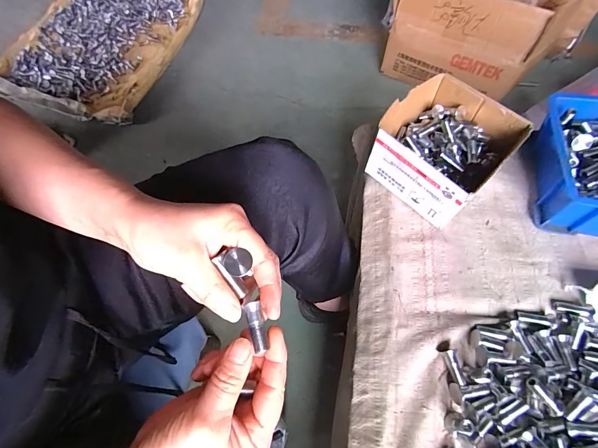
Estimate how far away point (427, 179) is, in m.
0.392
